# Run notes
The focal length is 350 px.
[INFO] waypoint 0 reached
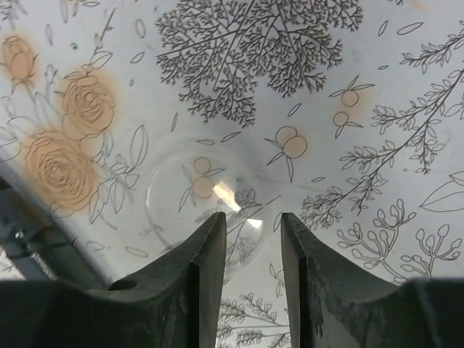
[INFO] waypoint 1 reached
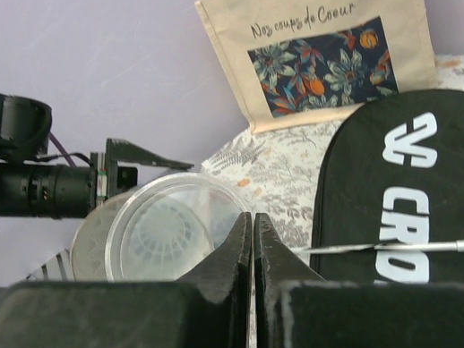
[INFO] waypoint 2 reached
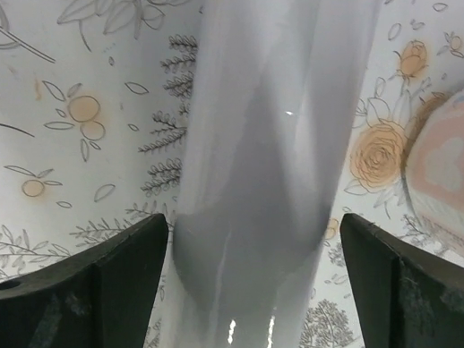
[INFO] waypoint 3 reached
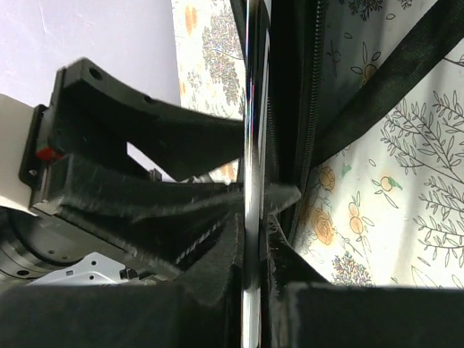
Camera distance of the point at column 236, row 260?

94 millimetres

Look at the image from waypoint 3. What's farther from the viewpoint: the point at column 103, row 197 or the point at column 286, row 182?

the point at column 286, row 182

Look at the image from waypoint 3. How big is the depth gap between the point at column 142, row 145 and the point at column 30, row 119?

44 millimetres

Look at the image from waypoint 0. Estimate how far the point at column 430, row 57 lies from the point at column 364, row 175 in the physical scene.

52 millimetres

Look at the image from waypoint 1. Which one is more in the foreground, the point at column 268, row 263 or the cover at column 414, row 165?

the point at column 268, row 263

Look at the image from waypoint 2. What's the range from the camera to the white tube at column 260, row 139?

115 millimetres

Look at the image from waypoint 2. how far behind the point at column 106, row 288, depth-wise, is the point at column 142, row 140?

73 millimetres

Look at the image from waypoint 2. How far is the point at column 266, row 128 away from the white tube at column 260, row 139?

4 millimetres

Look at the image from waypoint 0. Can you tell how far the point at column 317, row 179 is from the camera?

153 millimetres

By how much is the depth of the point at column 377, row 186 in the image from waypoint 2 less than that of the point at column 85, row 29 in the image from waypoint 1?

385 millimetres

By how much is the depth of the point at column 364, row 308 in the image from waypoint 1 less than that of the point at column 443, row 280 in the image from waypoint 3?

124 millimetres

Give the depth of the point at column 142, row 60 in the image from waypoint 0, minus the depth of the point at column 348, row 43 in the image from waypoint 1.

-351 millimetres

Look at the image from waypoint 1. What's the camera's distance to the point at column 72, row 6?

572 millimetres

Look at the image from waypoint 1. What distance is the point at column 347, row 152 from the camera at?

496 millimetres

